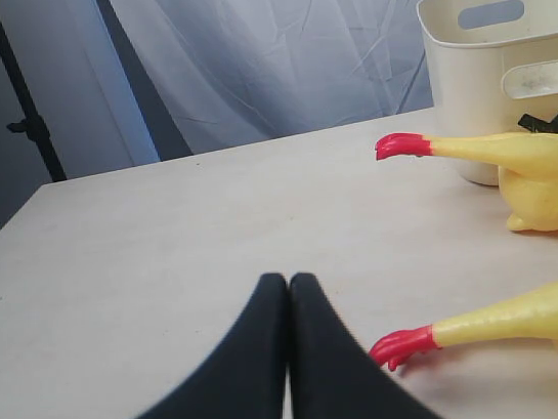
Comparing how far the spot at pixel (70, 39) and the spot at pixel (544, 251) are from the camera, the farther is the spot at pixel (70, 39).
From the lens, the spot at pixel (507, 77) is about 16.4 in away.
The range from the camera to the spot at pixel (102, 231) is 23.5 in.
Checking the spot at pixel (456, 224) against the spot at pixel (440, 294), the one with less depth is the spot at pixel (440, 294).
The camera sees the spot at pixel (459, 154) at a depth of 15.8 in.
